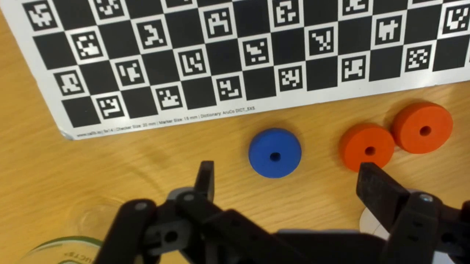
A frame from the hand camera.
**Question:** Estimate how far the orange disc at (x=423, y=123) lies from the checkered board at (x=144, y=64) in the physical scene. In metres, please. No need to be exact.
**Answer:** 0.19

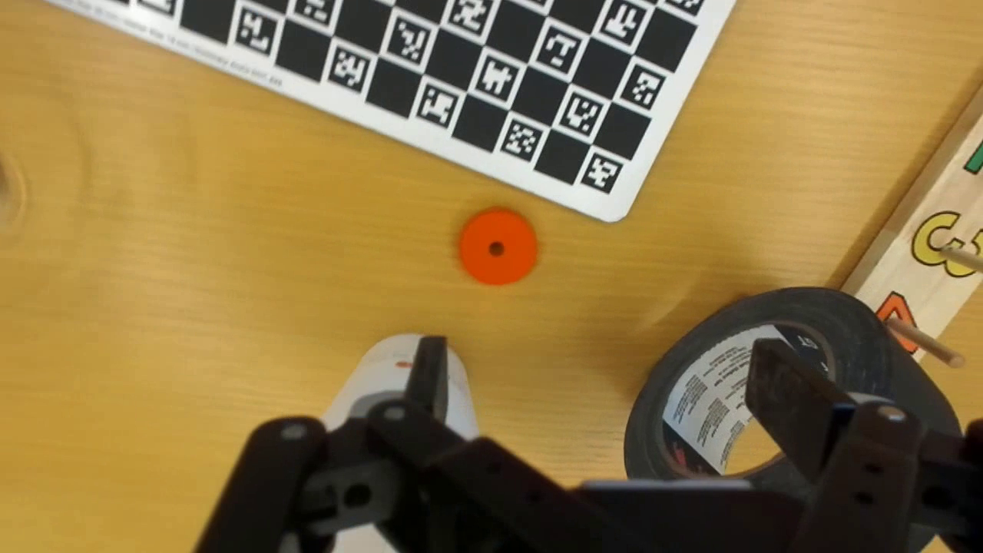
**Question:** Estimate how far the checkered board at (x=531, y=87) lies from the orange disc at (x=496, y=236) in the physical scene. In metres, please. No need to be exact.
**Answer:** 0.07

